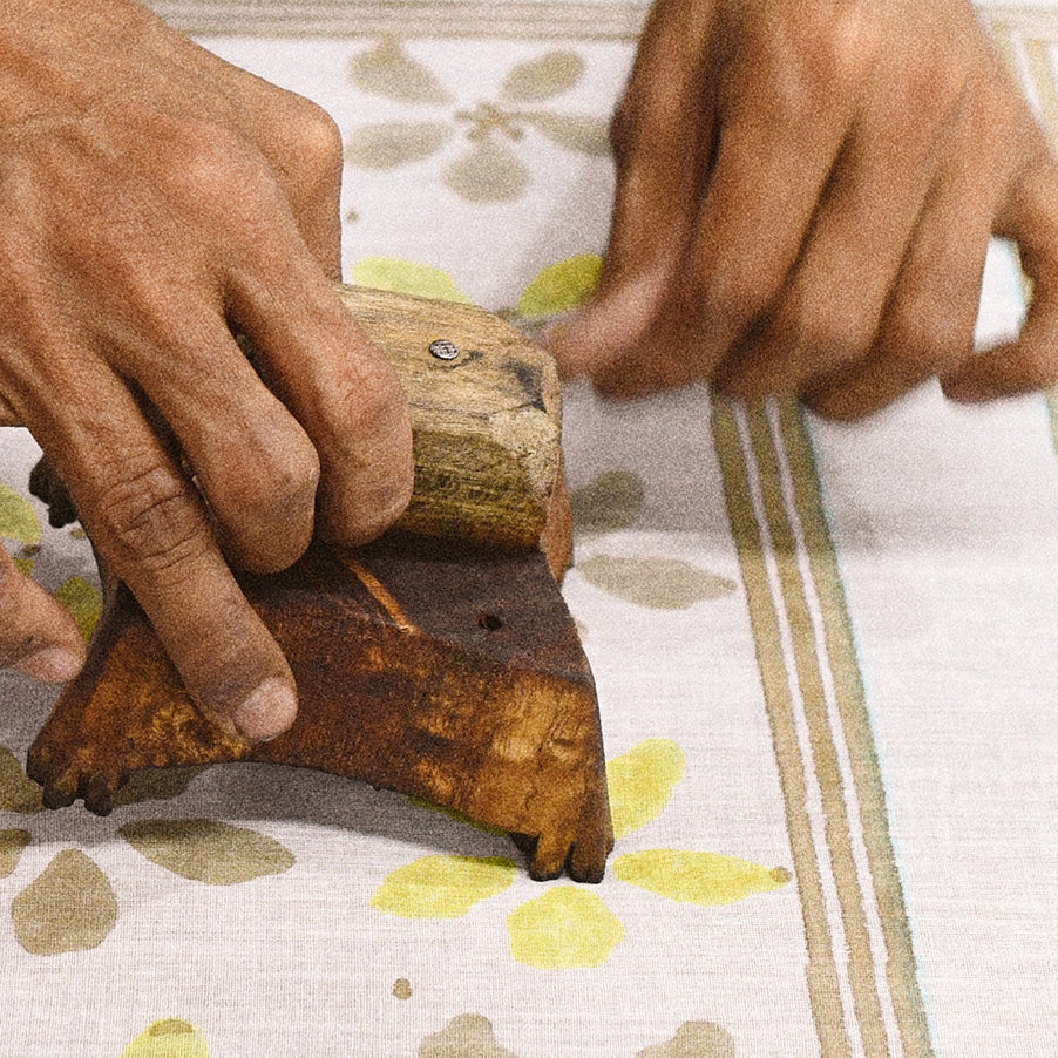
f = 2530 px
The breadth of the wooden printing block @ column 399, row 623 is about 10 centimetres.
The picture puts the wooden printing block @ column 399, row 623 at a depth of 47 centimetres.
